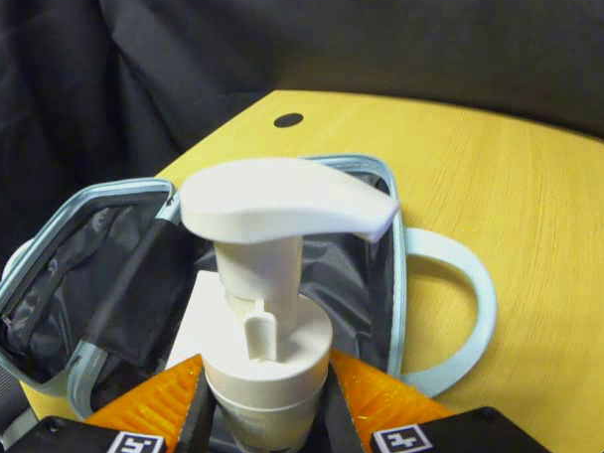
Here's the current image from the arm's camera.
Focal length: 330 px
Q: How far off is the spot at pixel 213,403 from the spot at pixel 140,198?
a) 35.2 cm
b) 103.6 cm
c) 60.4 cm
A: a
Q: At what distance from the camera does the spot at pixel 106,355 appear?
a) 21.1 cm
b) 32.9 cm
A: a
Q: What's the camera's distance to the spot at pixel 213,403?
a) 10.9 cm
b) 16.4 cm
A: a
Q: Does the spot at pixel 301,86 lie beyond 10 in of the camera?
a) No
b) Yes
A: b
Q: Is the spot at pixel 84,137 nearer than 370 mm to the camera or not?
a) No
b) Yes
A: a
